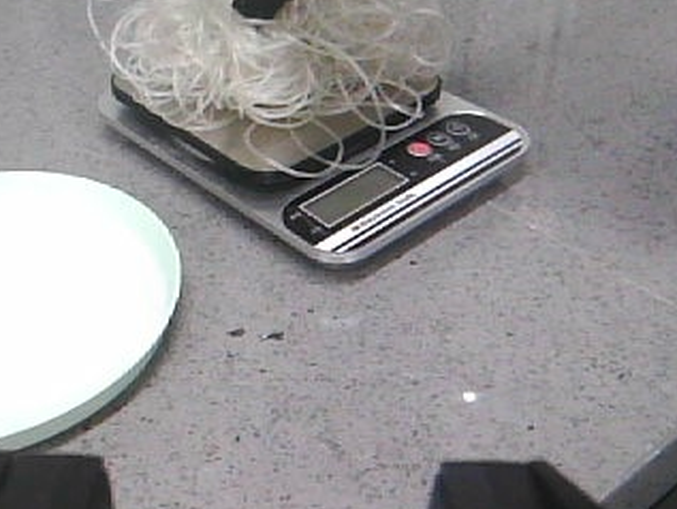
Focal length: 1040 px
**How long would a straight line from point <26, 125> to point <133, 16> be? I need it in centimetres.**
10.3 centimetres

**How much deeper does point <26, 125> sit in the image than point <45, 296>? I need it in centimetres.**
12.8 centimetres

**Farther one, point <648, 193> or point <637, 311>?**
point <648, 193>

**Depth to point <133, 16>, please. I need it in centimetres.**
54.6 centimetres

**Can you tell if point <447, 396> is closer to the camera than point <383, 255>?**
yes

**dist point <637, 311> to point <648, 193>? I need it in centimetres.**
9.3 centimetres

